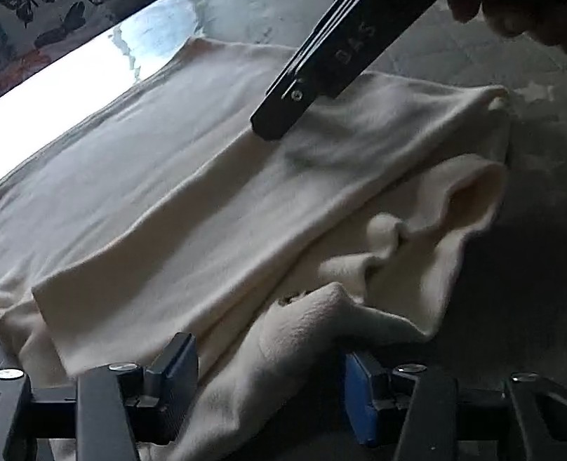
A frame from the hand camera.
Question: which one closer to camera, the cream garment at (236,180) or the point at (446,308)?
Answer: The point at (446,308) is closer.

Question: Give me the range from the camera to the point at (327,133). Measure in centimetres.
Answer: It's 25.9cm away.

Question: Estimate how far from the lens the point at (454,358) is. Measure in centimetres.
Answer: Estimated at 16.4cm.

